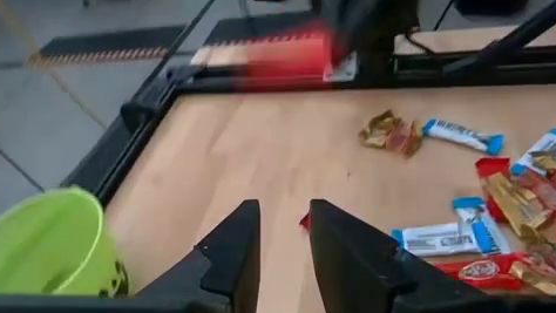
Measured from the camera, point column 74, row 11 is 4024 mm away.
The camera is separated from point column 312, row 126 by 588 mm.
From the viewpoint of this photo, point column 177, row 31 is 3095 mm away.
